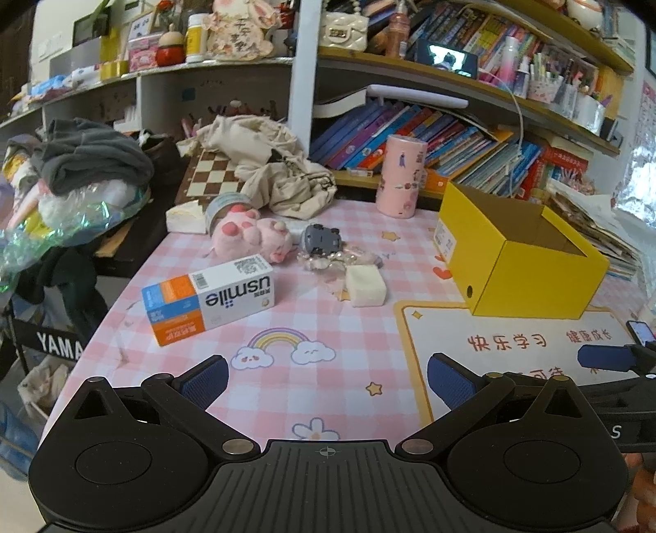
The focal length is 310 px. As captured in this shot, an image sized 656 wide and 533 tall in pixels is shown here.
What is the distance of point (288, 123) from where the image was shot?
0.580 m

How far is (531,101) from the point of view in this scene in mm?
512

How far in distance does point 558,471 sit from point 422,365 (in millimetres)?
276

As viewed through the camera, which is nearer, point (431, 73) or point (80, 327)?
point (80, 327)

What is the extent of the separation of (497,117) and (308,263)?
73.2 cm

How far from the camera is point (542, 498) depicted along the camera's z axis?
0.036 meters

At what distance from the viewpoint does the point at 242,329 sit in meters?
0.325

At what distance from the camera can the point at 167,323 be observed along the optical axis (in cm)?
27.9

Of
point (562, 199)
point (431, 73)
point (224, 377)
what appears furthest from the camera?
point (562, 199)

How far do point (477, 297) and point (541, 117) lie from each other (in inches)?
25.00

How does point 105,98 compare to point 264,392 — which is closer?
point 264,392

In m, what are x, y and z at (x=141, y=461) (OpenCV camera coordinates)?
(-0.039, 0.038, 0.047)

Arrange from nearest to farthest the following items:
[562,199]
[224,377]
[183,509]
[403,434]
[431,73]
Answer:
[183,509] < [224,377] < [403,434] < [431,73] < [562,199]

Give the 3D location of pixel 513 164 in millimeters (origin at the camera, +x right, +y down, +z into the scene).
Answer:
(505, -324, 681)

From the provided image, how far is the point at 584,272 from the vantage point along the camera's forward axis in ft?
1.104

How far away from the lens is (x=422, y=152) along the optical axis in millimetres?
535

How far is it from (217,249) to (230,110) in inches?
17.01

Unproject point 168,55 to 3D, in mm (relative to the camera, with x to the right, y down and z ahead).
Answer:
(-364, -514, 477)

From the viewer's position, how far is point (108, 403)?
0.214 feet

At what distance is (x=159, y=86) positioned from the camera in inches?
23.73

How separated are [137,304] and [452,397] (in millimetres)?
368

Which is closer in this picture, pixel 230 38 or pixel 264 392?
pixel 264 392

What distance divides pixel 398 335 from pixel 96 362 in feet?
1.124
